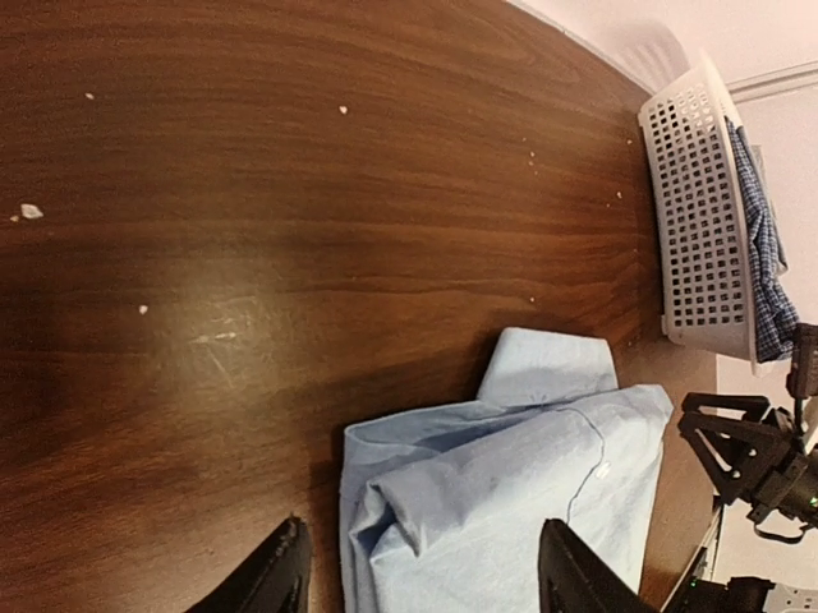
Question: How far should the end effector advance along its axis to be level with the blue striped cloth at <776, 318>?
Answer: 19.1 cm.

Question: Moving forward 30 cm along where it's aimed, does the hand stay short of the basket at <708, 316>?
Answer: No.

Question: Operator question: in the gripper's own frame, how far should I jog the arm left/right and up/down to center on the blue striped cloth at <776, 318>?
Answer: Right 29.5 cm, down 2.6 cm.

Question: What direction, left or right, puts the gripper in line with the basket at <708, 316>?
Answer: Right.

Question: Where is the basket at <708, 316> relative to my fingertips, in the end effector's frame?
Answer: Right 27.0 cm, down 5.2 cm, forward 25.5 cm.

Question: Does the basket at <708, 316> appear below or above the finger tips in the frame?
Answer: Above.

